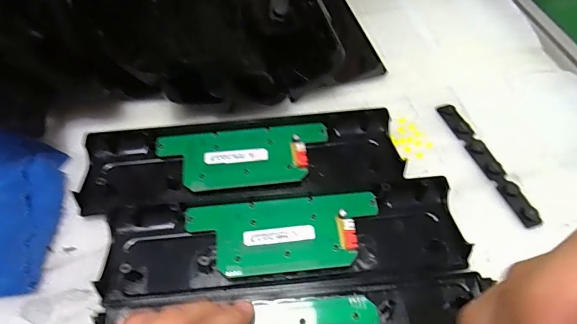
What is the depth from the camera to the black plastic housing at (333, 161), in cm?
31.4
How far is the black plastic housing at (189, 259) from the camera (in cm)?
27.7
